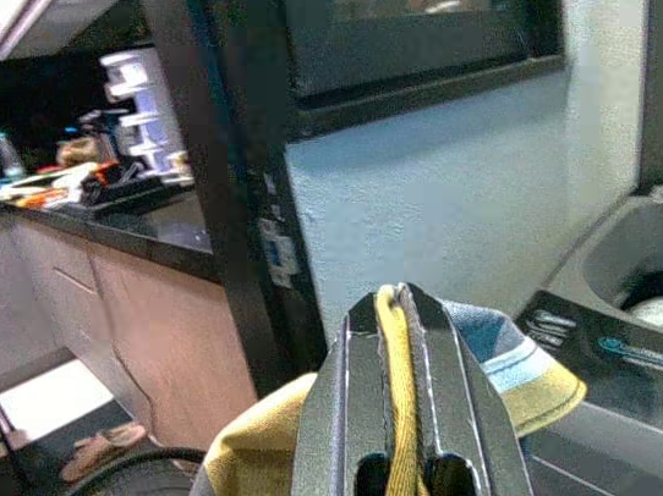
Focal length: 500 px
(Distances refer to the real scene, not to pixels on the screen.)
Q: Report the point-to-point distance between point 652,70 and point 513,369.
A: about 81.0 centimeters
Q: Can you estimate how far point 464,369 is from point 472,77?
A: about 56.8 centimeters
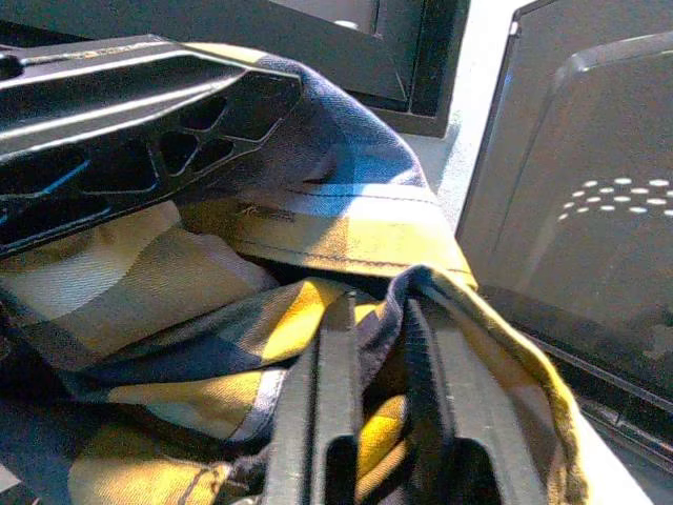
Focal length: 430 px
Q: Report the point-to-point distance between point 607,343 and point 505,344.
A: about 27.3 centimeters
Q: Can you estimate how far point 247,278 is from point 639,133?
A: about 29.3 centimeters
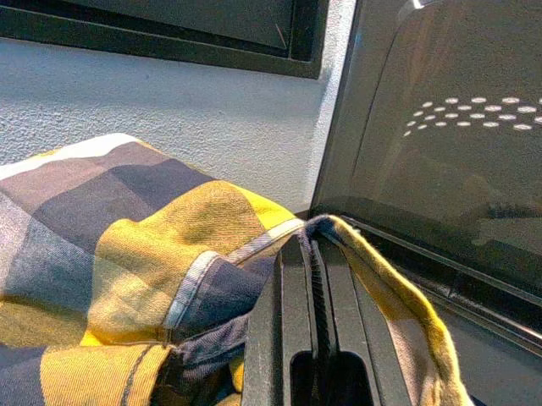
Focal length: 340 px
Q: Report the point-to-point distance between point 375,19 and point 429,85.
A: about 8.2 centimeters
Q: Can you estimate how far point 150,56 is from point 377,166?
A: about 26.9 centimeters
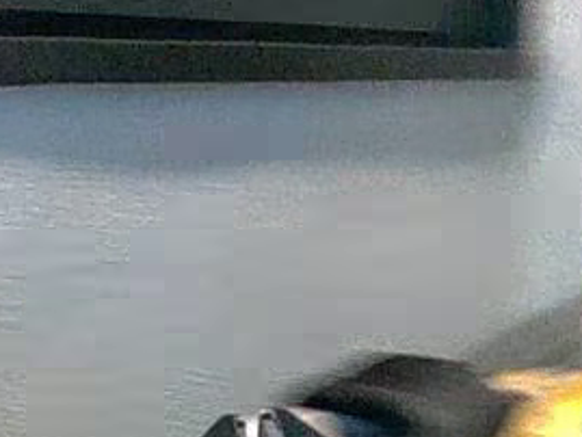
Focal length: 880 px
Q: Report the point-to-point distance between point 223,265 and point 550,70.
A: about 40.9 centimeters
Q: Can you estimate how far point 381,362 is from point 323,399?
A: about 3.5 centimeters
